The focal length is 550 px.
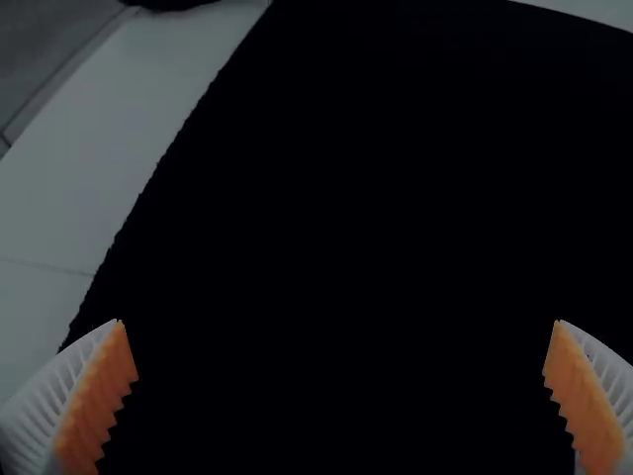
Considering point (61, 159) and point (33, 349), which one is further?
point (61, 159)

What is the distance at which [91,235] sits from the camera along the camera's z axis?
37.4cm

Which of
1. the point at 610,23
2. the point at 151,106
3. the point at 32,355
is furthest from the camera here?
the point at 610,23

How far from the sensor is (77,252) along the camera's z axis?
0.36 meters

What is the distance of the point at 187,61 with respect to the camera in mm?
548

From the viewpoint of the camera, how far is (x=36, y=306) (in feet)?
1.08

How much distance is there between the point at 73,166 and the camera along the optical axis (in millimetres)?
430

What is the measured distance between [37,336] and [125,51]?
0.41 m

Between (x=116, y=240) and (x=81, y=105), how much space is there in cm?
24.5

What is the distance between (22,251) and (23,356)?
0.10 m

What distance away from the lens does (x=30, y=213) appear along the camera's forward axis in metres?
0.39

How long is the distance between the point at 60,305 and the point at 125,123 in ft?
0.69

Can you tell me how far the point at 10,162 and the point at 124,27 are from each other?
29.5cm

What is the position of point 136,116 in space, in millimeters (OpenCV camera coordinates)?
(-201, -126, 478)

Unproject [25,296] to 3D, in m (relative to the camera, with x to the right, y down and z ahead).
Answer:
(-0.236, 0.036, 0.335)

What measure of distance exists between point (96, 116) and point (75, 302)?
23.4cm

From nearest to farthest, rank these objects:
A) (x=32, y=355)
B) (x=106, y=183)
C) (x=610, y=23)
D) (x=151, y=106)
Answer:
(x=32, y=355), (x=106, y=183), (x=151, y=106), (x=610, y=23)

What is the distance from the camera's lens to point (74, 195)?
0.40 metres

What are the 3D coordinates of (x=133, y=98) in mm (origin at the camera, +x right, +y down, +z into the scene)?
(-217, -152, 500)

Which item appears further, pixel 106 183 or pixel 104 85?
pixel 104 85

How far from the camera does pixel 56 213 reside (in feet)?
1.28

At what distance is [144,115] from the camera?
0.48 metres

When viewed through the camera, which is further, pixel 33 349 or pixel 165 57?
pixel 165 57
